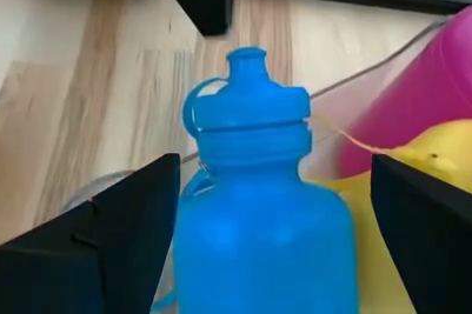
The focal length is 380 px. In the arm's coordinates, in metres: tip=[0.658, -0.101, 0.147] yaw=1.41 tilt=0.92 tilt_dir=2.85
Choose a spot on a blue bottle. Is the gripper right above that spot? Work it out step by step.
Blue bottle: at (263, 220)
Where the gripper would land: (258, 194)
Error right in the picture ~ 0.001 m
Error up in the picture ~ -0.009 m
Picture right, in the arm's axes = (cos(yaw), sin(yaw)) = (cos(1.41), sin(1.41)) = (0.160, 0.987)
Picture up, in the arm's axes = (-sin(yaw), cos(yaw)) = (-0.987, 0.160)
Move = error right * picture right + error up * picture up = 0.001 * (0.160, 0.987) + (-0.009) * (-0.987, 0.160) = (0.009, 0.000) m
Goal = tip + move = (0.658, -0.101) + (0.009, 0.000) = (0.667, -0.101) m
Distance to move = sqrt(0.009**2 + 0.000**2) = 0.009 m
Lined up (within 0.02 m)? 0.009 < 0.02, so yes
